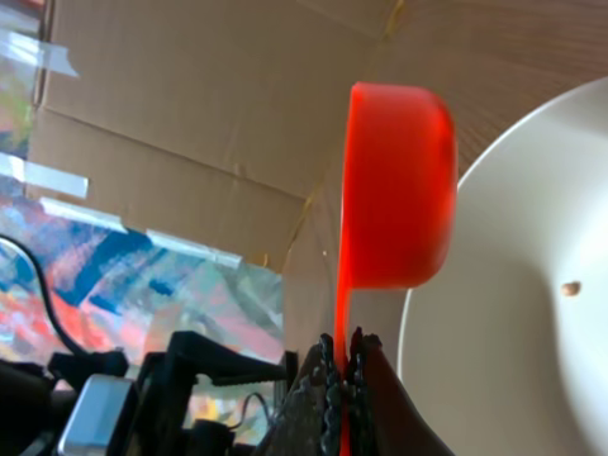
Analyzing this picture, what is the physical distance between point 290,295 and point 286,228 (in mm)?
200

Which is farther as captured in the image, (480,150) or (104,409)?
(480,150)

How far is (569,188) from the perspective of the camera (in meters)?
0.169

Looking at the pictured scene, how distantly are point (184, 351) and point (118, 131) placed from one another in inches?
28.40

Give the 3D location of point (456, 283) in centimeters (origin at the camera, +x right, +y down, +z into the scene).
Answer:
(7.9, 2.9, 20.8)

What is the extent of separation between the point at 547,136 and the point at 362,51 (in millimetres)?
745

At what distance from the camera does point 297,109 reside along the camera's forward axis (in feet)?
2.884

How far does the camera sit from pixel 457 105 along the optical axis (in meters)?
0.438

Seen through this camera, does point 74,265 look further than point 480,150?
Yes

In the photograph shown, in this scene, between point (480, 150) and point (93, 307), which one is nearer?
point (480, 150)

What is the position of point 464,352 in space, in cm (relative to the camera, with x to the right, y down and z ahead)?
(8.2, 6.3, 20.4)

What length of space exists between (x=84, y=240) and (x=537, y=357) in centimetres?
105.1

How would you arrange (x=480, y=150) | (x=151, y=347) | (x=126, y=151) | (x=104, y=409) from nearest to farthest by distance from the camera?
1. (x=104, y=409)
2. (x=480, y=150)
3. (x=126, y=151)
4. (x=151, y=347)

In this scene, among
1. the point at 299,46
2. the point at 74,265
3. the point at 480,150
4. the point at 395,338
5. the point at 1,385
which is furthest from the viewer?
the point at 74,265

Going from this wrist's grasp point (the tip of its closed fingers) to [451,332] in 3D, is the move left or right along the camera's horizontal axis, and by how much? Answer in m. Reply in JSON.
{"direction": "right", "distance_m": 0.069}

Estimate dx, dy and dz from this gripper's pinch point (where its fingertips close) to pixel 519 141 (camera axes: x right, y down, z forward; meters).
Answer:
(0.084, -0.071, 0.071)

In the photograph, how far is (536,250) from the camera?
197 millimetres

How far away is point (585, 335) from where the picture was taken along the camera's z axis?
0.179 m

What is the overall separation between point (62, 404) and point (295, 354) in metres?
0.457

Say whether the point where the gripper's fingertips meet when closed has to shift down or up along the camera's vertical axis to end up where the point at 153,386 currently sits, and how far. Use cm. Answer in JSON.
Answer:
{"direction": "down", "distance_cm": 7.9}

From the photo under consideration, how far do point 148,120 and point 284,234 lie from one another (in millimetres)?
396

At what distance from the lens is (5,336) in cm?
112.8

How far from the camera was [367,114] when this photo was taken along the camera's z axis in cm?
9.6

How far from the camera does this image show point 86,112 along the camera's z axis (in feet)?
2.885

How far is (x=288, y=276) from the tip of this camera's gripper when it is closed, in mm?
875

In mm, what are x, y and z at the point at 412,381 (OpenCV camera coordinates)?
(52, 74, 194)

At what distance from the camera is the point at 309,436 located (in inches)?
2.42
